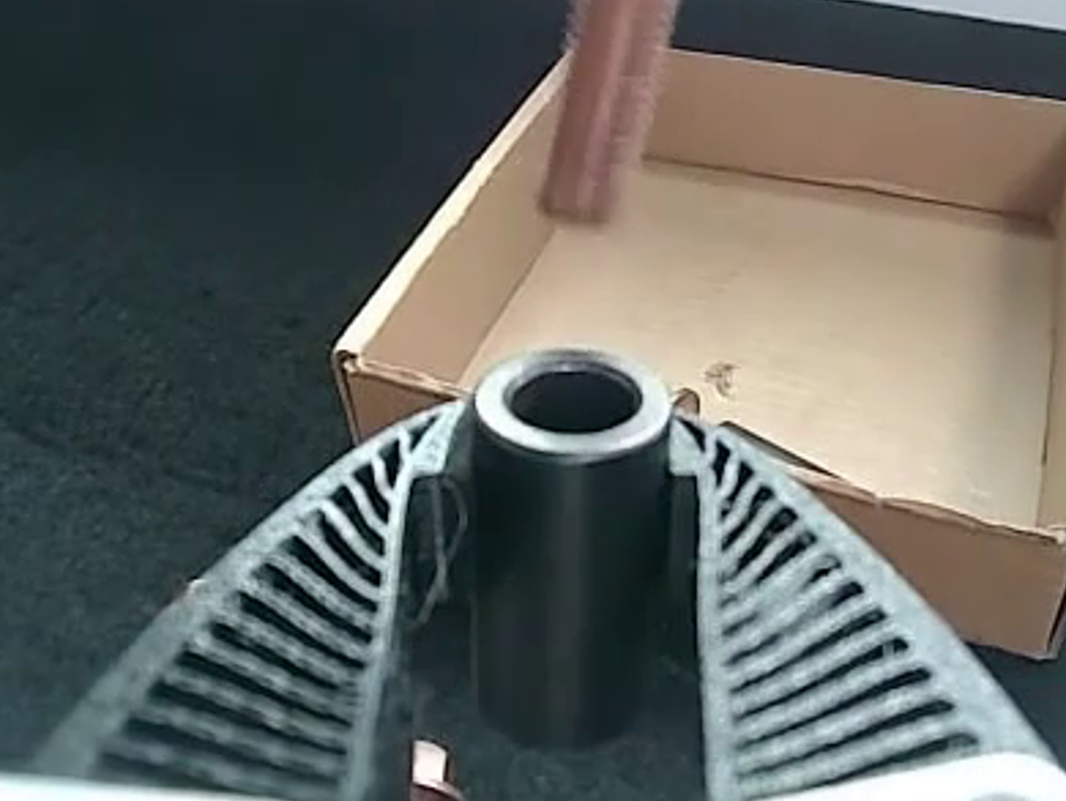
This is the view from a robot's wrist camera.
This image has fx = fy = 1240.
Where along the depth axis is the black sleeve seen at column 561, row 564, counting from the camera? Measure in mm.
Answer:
About 118 mm.
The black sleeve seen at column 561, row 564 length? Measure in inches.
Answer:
1.6 in.
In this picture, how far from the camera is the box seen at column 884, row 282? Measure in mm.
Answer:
About 344 mm from the camera.
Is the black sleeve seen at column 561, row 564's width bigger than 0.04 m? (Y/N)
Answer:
N.
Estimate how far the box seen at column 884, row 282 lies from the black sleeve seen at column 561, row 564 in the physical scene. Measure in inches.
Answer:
That's roughly 9.5 in.
